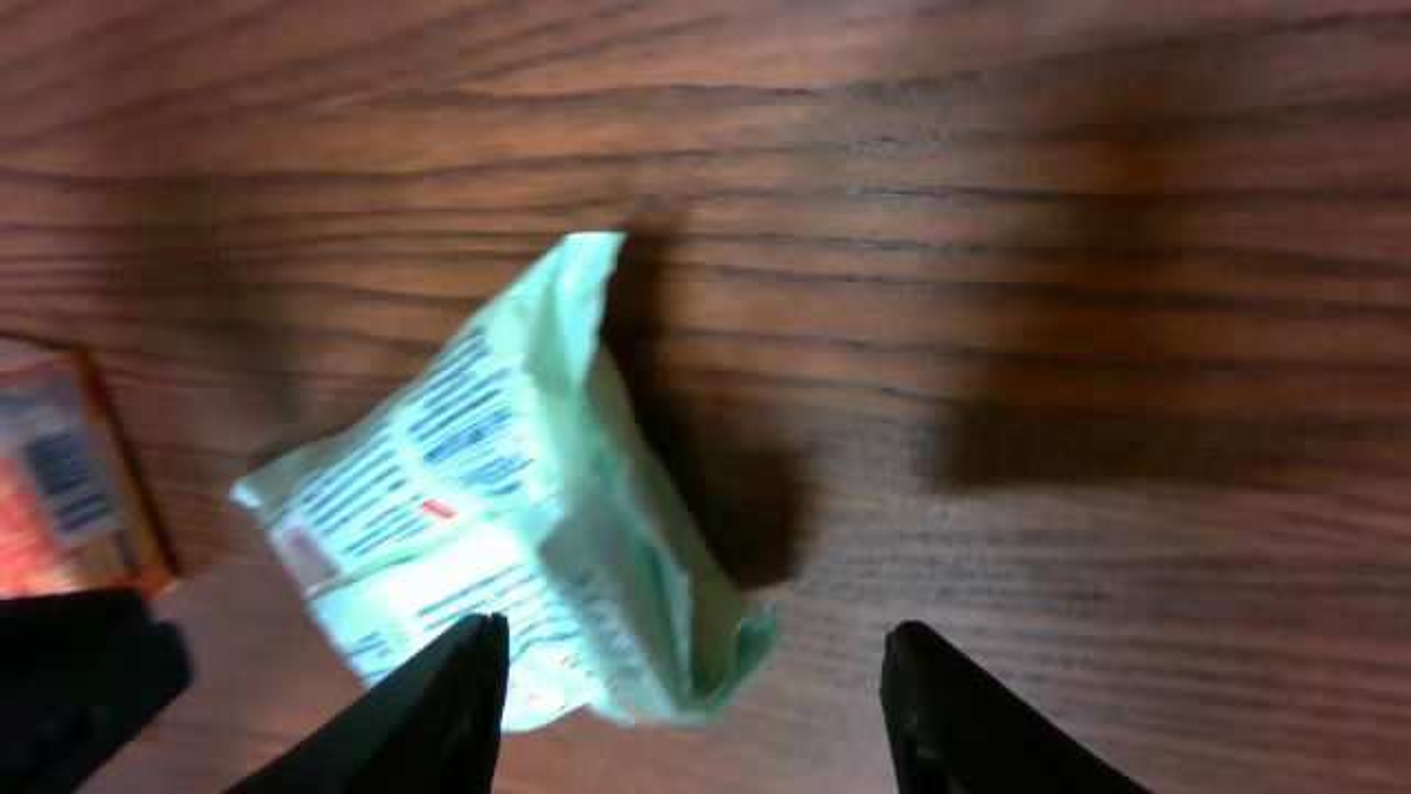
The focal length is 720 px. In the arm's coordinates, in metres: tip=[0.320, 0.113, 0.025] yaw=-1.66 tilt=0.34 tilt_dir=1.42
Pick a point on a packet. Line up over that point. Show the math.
Packet: at (488, 503)
Spot straight below the gripper: (766, 517)
Error right in the image ≈ -0.037 m
Error up in the image ≈ 0.011 m
Image right, in the arm's axes = (cos(yaw), sin(yaw)) = (cos(-1.66), sin(-1.66)) = (-0.089, -0.996)
Image up, in the arm's axes = (-sin(yaw), cos(yaw)) = (0.996, -0.089)
Move = error right × image right + error up × image up = -0.037 × (-0.089, -0.996) + 0.011 × (0.996, -0.089) = (0.014, 0.036) m
Goal = tip + move = (0.320, 0.113) + (0.014, 0.036) = (0.334, 0.149) m
Distance to move = √(0.014² + 0.036²) = 0.039 m
Lined up to begin with (within 0.02 m)? 0.039 ≥ 0.02, so no
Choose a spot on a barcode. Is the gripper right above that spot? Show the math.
Barcode: at (60, 464)
Spot straight below the gripper: (766, 517)
Error right in the image ≈ -0.177 m
Error up in the image ≈ -0.018 m, ignoring height (the point only appears above the landing spot because of the viewpoint)
Image right, in the arm's axes = (cos(yaw), sin(yaw)) = (cos(-1.66), sin(-1.66)) = (-0.089, -0.996)
Image up, in the arm's axes = (-sin(yaw), cos(yaw)) = (0.996, -0.089)
Move = error right × image right + error up × image up = -0.177 × (-0.089, -0.996) + (-0.018) × (0.996, -0.089) = (-0.002, 0.178) m
Goal = tip + move = (0.320, 0.113) + (-0.002, 0.178) = (0.318, 0.291) m
Distance to move = √((-0.002)² + 0.178²) = 0.178 m
Lined up (within 0.02 m)? 0.178 ≥ 0.02, so no
